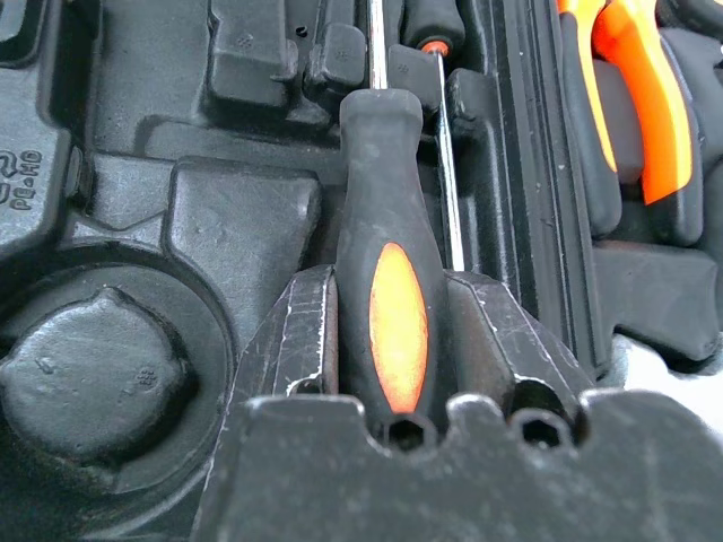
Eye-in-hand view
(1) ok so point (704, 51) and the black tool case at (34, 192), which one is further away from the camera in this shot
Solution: point (704, 51)
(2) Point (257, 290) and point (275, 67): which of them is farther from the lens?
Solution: point (275, 67)
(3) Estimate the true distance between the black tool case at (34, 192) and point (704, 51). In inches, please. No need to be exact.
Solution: about 9in
